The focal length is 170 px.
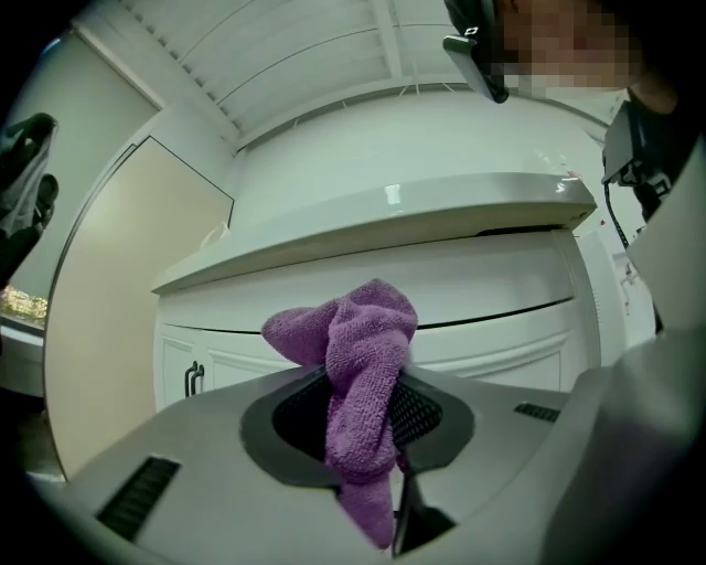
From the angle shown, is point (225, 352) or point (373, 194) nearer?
point (373, 194)

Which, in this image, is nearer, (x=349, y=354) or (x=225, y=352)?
(x=349, y=354)

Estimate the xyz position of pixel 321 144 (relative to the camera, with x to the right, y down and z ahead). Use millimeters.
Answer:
(-260, -1139, 1137)

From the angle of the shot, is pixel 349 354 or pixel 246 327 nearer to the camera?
pixel 349 354

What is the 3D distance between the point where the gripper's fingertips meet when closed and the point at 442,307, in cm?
10.2

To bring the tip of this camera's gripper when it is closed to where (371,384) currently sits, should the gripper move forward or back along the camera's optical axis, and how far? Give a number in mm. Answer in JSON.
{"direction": "back", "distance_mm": 31}

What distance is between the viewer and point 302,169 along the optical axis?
1089mm

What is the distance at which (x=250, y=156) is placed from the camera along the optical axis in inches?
59.27

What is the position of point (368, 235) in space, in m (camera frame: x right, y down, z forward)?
(0.017, -0.049, 0.173)

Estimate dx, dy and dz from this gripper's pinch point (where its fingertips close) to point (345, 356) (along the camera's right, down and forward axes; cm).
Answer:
(-1.2, -1.3, -2.7)

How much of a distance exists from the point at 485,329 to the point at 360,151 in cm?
126.9

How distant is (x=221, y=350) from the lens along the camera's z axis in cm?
22.1

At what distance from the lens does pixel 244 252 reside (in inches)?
7.76

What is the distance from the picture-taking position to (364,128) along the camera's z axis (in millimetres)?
1059

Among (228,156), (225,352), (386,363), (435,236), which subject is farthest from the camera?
(228,156)

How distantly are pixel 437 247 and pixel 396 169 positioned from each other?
0.922 metres

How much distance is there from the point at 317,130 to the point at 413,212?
1798 mm

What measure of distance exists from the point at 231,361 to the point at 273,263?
6.66 inches

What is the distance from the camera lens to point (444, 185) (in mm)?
144

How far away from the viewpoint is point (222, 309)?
0.243 m

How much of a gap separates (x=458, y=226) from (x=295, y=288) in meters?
0.210

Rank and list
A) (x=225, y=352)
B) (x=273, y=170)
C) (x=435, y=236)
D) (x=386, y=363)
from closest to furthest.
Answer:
(x=386, y=363) < (x=435, y=236) < (x=225, y=352) < (x=273, y=170)

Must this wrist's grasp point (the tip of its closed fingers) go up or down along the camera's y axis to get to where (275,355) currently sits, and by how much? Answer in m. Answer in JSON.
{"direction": "down", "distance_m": 0.042}

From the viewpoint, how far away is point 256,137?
1467 millimetres

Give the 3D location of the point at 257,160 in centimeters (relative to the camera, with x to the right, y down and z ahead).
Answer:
(-101.5, -128.8, 140.0)

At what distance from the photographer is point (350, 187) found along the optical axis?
35.48 inches

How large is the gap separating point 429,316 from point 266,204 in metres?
1.317
